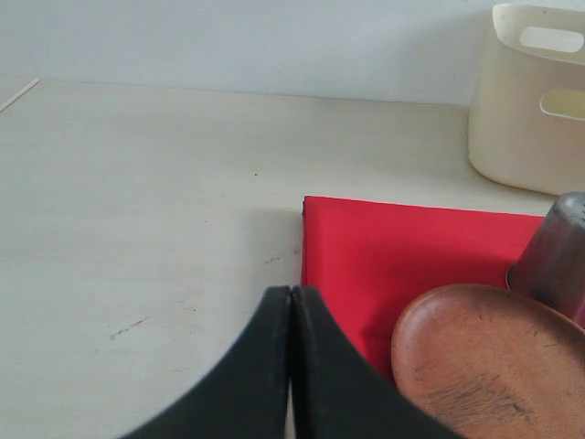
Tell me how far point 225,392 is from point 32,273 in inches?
13.74

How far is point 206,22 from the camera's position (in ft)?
2.001

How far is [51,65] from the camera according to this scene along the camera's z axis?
2.148ft

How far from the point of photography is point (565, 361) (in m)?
0.292

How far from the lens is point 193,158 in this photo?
1.678 feet

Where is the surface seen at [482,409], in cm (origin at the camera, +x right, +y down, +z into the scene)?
(11.2, 12.3, 26.7)

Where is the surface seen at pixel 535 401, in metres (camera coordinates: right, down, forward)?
(0.147, 0.121, 0.273)

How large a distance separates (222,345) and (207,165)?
238 mm

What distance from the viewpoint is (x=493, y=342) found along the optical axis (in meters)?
0.304

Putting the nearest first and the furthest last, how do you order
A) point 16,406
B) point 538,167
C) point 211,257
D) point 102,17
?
point 16,406
point 211,257
point 538,167
point 102,17

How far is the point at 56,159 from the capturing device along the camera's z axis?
0.495 metres

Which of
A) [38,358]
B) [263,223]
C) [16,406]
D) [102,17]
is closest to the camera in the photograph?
[16,406]

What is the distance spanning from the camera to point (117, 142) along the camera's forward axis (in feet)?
1.748

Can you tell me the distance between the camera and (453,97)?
0.664m

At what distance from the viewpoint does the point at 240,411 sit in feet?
0.210

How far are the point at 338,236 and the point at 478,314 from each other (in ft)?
0.404

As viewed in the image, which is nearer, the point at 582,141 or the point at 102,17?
the point at 582,141

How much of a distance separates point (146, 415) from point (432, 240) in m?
0.260

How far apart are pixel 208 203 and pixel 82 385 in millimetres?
202

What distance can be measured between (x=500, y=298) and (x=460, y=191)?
0.183 meters

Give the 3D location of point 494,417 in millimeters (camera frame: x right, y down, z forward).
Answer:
(118, 126, 263)

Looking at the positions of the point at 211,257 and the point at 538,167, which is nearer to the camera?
the point at 211,257

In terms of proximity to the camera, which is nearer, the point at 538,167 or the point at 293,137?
the point at 538,167
